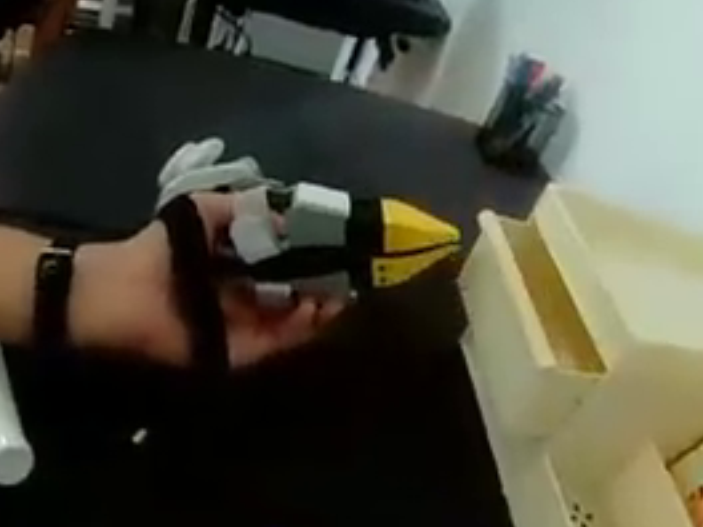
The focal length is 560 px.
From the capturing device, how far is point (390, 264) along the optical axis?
1.103 feet

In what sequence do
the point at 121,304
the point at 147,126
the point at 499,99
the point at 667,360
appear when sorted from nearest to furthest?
the point at 667,360 < the point at 121,304 < the point at 147,126 < the point at 499,99

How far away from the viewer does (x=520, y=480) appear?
305mm

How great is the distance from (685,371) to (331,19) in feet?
4.196

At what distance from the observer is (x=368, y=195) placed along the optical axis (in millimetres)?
548

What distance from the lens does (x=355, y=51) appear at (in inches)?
94.46

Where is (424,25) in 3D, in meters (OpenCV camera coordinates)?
(0.153, -0.601, 1.334)

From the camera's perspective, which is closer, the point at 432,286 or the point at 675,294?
the point at 675,294

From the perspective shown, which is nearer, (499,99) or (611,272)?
(611,272)

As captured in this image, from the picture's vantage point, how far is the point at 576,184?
0.665 m

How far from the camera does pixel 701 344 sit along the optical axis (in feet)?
0.812

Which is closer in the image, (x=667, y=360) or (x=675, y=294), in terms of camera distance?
(x=667, y=360)

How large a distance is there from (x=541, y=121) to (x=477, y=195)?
6.09 inches

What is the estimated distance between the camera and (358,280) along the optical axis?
337 mm

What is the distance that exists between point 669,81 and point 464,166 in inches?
10.32

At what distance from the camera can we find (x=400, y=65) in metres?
1.635

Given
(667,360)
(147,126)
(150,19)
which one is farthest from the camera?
(150,19)

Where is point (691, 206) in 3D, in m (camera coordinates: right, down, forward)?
(0.318, -0.060, 0.465)

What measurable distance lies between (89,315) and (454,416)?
238 mm

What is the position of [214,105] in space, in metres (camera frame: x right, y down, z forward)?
(-0.159, -0.171, 0.596)

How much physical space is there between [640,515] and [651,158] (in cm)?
40.0

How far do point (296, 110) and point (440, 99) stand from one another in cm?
69.5

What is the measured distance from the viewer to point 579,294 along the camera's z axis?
0.283 meters
